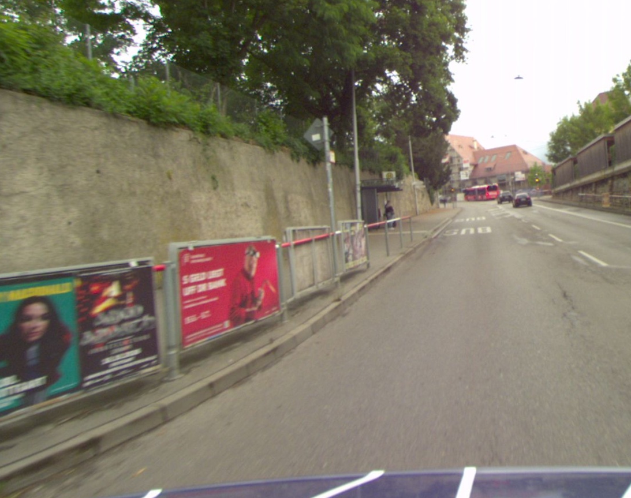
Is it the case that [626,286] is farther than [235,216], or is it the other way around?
[235,216]

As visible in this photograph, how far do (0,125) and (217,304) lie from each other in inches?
199

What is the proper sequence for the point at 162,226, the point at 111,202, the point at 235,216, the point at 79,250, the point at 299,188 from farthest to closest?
the point at 299,188, the point at 235,216, the point at 162,226, the point at 111,202, the point at 79,250

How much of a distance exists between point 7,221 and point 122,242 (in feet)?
7.35

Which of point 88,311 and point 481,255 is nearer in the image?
point 88,311

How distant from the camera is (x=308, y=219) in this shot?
2032 centimetres

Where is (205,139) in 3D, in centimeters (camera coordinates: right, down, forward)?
(-246, -272, 1411)

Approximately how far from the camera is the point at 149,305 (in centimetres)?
485

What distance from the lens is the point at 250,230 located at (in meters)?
15.6

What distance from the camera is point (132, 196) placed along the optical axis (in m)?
11.2

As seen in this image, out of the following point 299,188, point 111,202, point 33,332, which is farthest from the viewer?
point 299,188

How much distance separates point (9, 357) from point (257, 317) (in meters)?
2.58

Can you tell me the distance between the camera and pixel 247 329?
613 centimetres

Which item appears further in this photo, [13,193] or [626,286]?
[13,193]

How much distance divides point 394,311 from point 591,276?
4258 millimetres

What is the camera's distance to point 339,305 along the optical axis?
8.17 meters

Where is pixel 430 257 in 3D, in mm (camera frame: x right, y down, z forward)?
(3476, 284, 15313)

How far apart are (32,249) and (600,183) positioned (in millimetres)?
38097

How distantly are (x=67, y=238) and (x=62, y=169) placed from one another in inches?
43.1

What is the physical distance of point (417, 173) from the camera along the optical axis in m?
60.1

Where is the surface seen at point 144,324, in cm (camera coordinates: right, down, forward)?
(-124, 58, 483)

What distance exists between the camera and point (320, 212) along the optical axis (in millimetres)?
21782

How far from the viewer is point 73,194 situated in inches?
388
